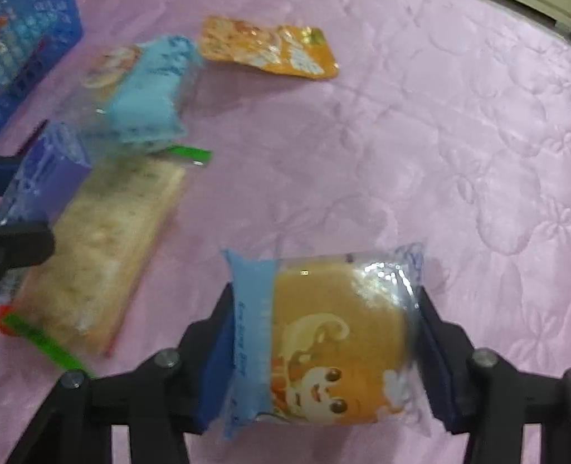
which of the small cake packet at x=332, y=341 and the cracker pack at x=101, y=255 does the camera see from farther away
the cracker pack

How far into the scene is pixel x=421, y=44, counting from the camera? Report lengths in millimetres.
approximately 214 mm

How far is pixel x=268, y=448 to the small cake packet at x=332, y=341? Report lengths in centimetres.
approximately 7.5 cm

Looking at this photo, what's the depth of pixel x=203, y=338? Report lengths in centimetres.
approximately 8.8 cm

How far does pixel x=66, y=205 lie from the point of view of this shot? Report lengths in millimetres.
approximately 104 mm

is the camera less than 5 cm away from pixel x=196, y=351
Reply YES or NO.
NO

